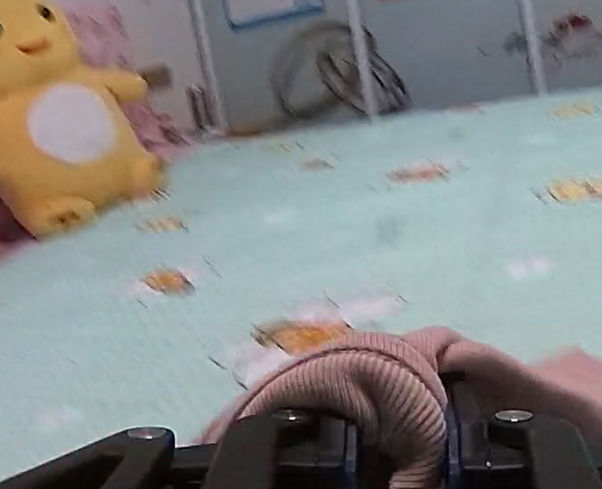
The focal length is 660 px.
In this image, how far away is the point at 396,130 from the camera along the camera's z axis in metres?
1.54

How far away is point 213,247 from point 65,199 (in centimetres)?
55.0

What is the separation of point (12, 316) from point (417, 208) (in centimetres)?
61.5

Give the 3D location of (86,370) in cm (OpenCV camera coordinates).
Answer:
(-23.4, 13.5, 68.7)

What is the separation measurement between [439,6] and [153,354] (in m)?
2.11

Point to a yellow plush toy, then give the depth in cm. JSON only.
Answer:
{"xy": [47, 118], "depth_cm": 138.8}

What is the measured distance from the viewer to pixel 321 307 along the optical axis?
2.313 feet

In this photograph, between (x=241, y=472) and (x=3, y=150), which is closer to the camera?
(x=241, y=472)

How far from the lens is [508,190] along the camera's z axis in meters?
0.93

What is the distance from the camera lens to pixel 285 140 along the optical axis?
179.2 centimetres

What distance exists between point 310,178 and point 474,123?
1.385 feet

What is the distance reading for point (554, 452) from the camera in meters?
0.08

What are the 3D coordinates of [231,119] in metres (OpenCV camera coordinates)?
(-0.304, -0.532, 2.834)

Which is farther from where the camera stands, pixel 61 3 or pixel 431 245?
pixel 61 3

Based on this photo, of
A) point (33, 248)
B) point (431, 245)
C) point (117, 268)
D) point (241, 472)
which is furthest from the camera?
point (33, 248)

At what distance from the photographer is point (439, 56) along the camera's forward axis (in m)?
2.48

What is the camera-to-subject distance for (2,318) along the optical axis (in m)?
0.91

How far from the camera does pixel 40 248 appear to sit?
1262 millimetres
